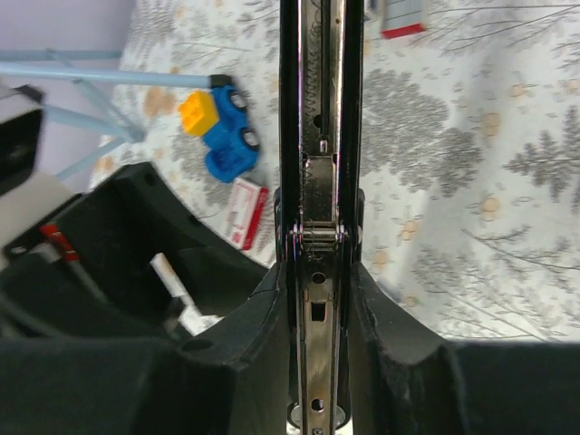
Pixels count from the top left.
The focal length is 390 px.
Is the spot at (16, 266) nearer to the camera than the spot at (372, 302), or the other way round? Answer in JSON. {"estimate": "spot at (372, 302)"}
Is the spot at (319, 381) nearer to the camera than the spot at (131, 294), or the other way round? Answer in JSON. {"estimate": "spot at (319, 381)"}
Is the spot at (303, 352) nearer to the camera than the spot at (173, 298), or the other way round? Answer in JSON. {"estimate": "spot at (303, 352)"}
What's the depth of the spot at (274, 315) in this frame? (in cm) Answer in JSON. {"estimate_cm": 9.3}
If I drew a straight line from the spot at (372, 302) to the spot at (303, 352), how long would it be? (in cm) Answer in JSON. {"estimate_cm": 4.5}
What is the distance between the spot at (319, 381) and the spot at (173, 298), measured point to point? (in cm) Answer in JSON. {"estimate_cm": 12.7}
